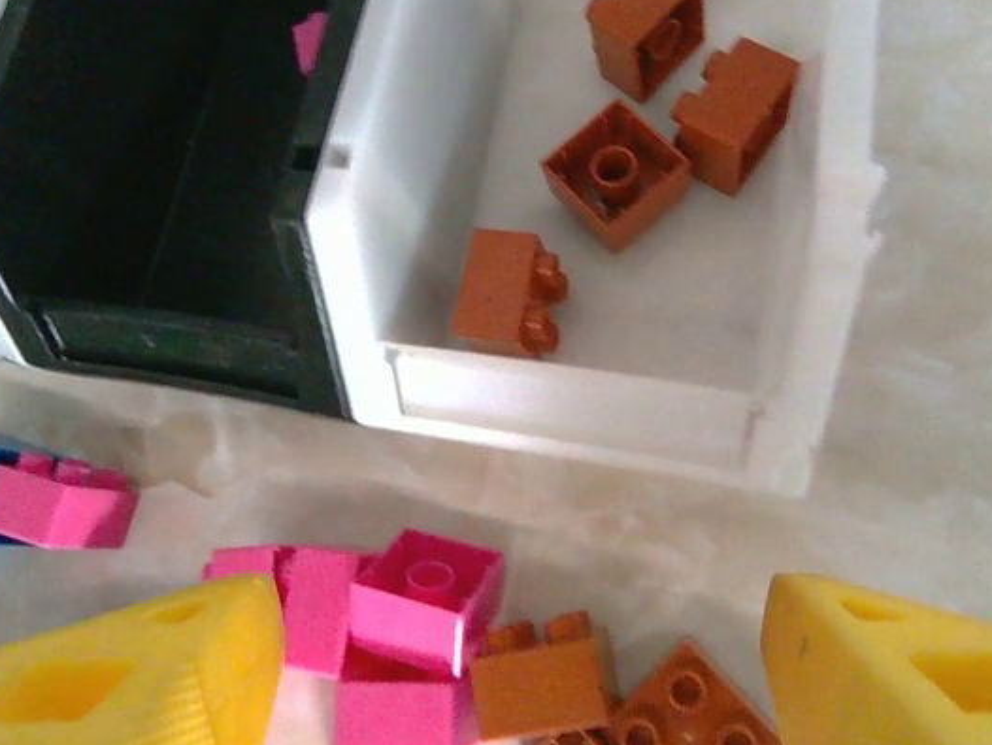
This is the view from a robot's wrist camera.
Query: How far is the black tray at (142,155) from the end effector fingertips in mm? A rough figure will do.
Result: 239
